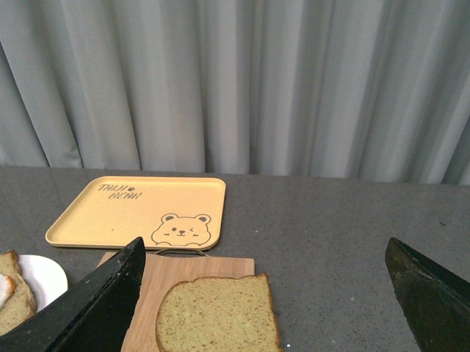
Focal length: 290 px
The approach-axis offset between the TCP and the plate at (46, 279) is 0.208 metres.
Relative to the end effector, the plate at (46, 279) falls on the left.
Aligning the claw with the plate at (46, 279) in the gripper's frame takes 0.276 metres left and 0.258 metres down.
